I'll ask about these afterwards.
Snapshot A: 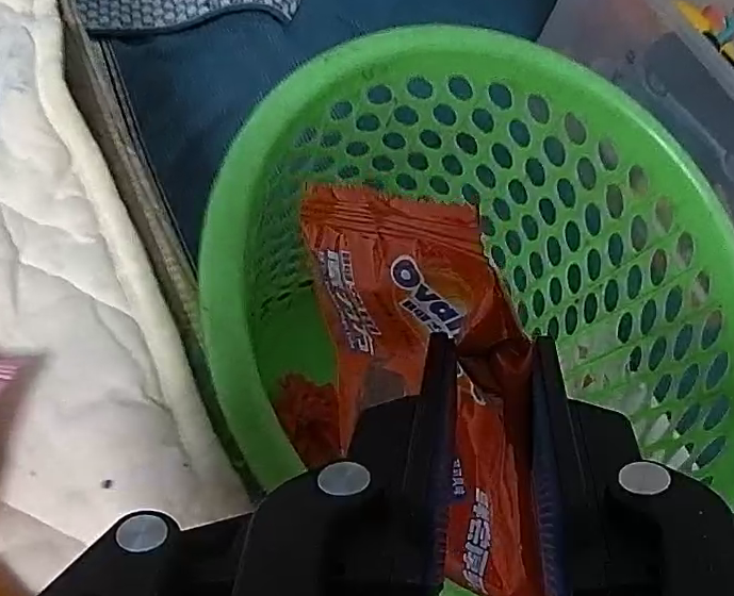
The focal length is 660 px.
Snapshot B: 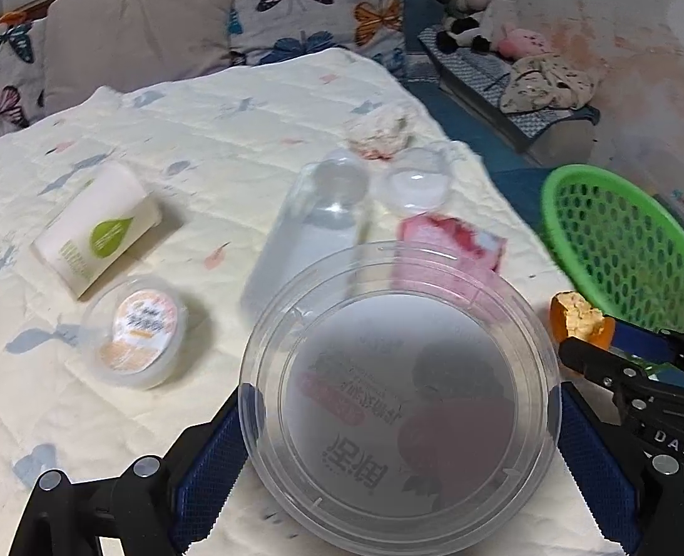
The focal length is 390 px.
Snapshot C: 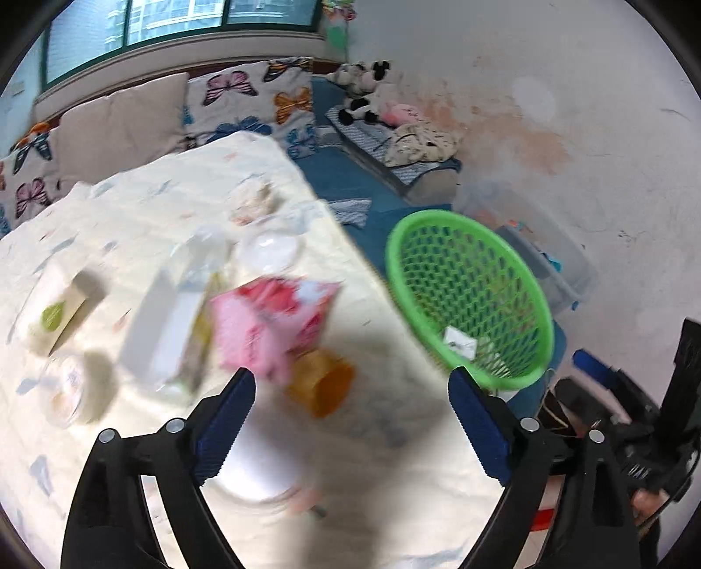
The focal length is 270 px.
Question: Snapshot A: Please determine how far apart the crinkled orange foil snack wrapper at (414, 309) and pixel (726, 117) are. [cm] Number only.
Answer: 50.7

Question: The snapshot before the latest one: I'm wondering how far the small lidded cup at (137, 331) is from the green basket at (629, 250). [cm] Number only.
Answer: 56.4

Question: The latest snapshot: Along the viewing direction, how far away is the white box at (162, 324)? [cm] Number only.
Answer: 19.7

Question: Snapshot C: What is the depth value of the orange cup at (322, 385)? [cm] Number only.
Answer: 17.7

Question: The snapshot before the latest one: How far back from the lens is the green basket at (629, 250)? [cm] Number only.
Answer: 42.5

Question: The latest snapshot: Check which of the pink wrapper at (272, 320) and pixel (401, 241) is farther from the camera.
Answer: pixel (401, 241)

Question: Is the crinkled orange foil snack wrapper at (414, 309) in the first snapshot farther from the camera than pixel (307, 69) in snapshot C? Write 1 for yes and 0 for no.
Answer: 0

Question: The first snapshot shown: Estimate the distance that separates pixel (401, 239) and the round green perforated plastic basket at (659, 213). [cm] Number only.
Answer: 25.9

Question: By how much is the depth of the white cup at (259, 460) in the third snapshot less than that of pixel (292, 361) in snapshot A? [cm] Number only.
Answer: 29.9

